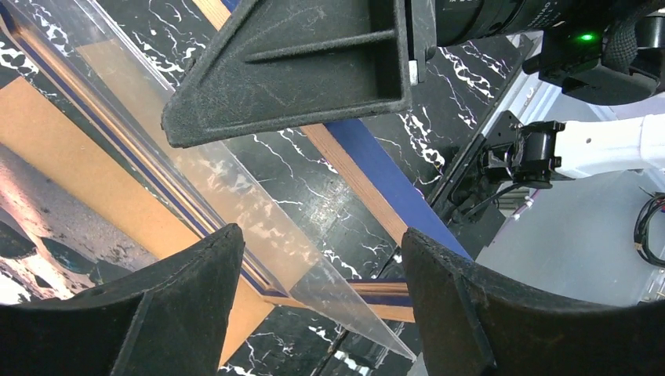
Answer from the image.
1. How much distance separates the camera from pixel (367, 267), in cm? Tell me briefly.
Pixel (367, 267) is at a depth of 50.2cm.
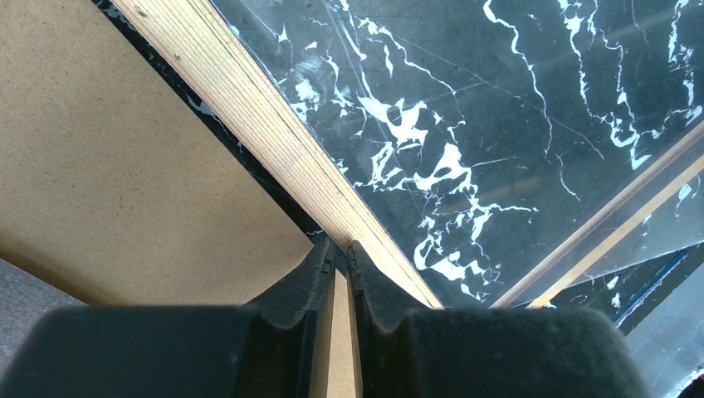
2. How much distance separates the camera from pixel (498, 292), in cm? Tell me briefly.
Pixel (498, 292) is at a depth of 24.8cm.
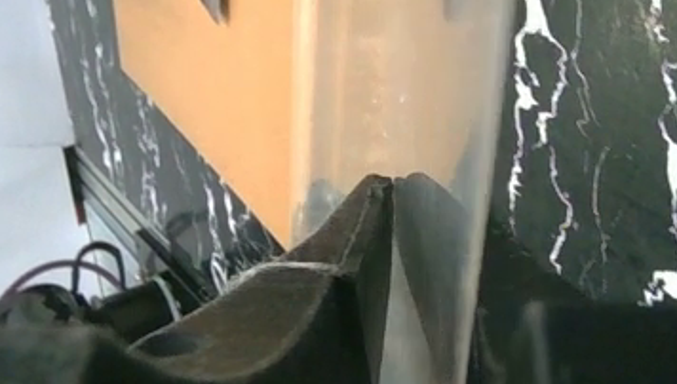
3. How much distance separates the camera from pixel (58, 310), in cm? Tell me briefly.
Pixel (58, 310) is at a depth of 67.2cm.
